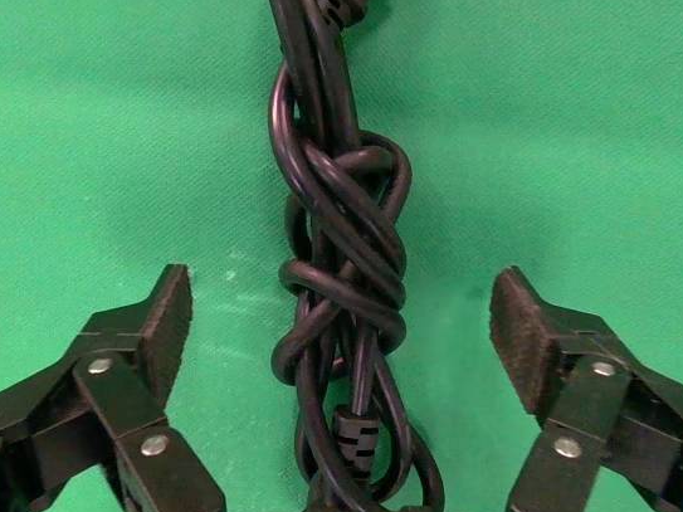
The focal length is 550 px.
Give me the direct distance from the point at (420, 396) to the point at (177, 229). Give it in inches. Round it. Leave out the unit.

4

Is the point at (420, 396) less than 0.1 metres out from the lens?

no

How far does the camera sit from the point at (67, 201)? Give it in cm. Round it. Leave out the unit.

18

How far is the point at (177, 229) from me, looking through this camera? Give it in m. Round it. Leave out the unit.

0.18

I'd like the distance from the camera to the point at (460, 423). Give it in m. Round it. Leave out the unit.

0.19

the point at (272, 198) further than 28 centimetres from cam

no

